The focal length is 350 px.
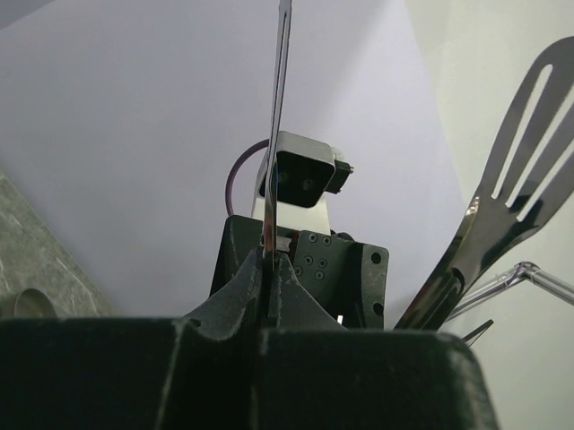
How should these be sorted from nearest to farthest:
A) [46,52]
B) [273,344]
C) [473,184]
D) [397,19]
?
[273,344]
[46,52]
[397,19]
[473,184]

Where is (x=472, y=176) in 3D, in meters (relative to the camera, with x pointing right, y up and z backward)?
(0.508, 0.113, -0.950)

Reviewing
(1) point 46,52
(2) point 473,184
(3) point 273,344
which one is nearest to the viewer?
(3) point 273,344

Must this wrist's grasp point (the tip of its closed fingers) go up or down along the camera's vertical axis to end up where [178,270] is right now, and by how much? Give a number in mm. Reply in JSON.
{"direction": "down", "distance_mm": 105}

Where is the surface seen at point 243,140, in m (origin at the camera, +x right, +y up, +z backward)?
(-0.091, 0.166, -0.756)

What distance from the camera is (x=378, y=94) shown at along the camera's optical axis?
804 millimetres

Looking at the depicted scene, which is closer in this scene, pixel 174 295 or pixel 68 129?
pixel 68 129

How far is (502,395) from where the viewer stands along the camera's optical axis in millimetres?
1237

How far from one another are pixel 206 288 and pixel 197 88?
0.453m

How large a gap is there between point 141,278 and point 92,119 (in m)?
0.358

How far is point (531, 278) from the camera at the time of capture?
0.907 m

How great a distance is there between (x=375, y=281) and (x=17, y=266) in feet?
2.006

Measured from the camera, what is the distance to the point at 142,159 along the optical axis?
0.732 metres

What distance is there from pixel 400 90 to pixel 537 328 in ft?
3.126

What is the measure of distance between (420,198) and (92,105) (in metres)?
0.786

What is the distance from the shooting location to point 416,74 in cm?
81.0

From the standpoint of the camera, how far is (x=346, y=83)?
781 millimetres

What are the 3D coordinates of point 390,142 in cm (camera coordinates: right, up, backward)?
(25.4, 18.0, -84.8)

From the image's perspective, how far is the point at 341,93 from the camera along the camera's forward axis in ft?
2.576

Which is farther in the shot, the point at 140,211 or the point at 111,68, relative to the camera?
the point at 140,211

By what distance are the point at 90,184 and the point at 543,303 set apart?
136.1 cm

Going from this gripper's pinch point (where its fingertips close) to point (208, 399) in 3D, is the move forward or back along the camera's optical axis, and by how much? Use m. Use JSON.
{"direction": "back", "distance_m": 0.098}

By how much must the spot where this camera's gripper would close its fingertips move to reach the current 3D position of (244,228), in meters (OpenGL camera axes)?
(-0.018, 0.011, -0.054)

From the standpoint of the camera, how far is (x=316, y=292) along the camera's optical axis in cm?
22.1

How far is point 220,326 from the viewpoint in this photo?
7.2cm

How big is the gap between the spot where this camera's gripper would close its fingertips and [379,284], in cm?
9.6

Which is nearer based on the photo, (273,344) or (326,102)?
(273,344)
